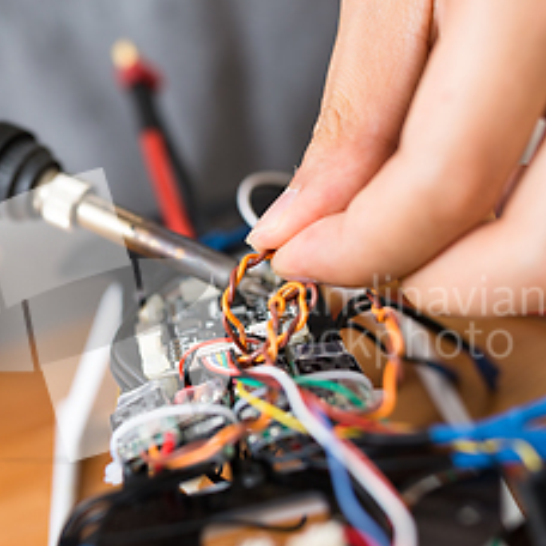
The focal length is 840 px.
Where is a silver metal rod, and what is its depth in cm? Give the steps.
Location: (154, 240)
Endpoints: (77, 207), (228, 274)
Apparent size = √((228 − 77)² + (274 − 207)²) = 165 px
True size ≈ 5.2 cm
Depth = focal length × true size / apparent size = 840 × 5.2 / 165 = 26.5 cm
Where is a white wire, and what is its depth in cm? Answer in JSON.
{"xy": [365, 480], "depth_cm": 17.1}
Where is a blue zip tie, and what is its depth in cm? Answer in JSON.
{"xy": [516, 417], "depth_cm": 16.9}
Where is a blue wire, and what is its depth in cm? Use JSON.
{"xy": [353, 499], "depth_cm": 17.9}
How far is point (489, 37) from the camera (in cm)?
18.4
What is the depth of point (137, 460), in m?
0.203
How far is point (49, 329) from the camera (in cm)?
29.4
